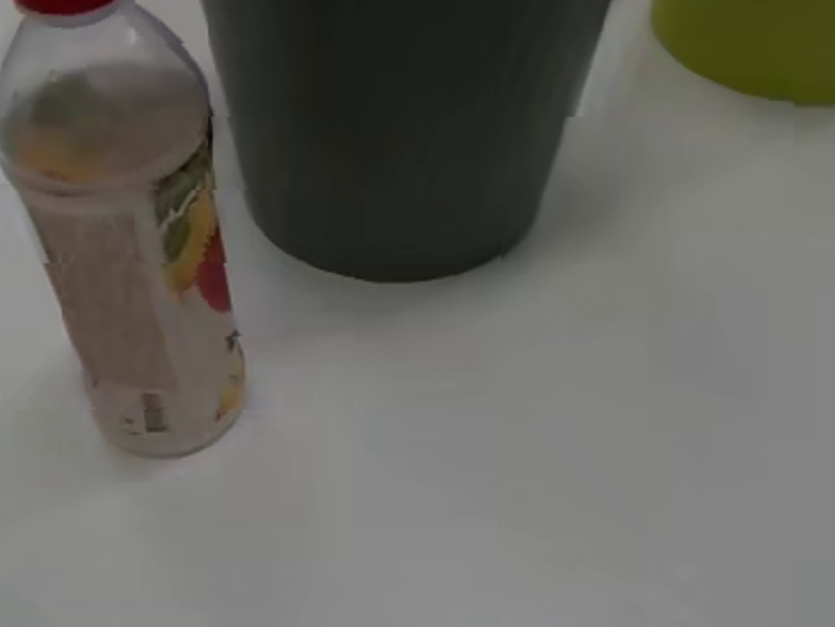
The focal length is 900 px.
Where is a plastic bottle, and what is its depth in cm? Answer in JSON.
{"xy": [120, 186], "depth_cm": 26.1}
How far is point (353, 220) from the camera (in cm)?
40.1
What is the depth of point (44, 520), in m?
0.36
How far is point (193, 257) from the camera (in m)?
0.30
